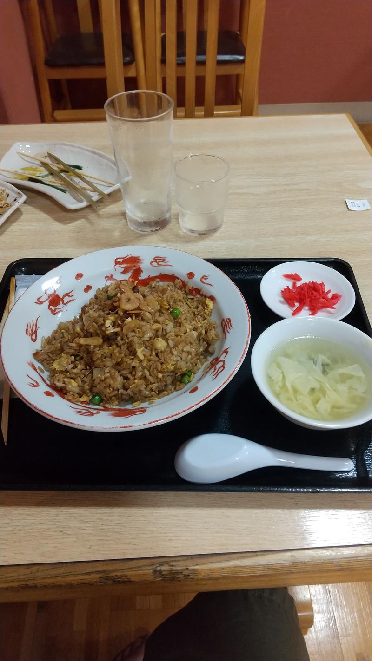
Input: Please tell me the depth of the small white dish at pixel (306, 276) as seen from the camera.
Options: 33.6cm | 56.8cm
Output: 56.8cm
Input: Okay, the spot at pixel (64, 184) versus the white ceramic spoon at pixel (242, 459): which one's closer to the camera?
Options: the spot at pixel (64, 184) | the white ceramic spoon at pixel (242, 459)
Output: the white ceramic spoon at pixel (242, 459)
Input: the camera and the spot at pixel (185, 221) more than 100cm apart?
Options: Yes | No
Output: No
Input: Quick check: how far is the small white dish at pixel (306, 276) from the white ceramic spoon at pixel (242, 459)?
Options: 95.6cm | 23.9cm | 47.8cm
Output: 23.9cm
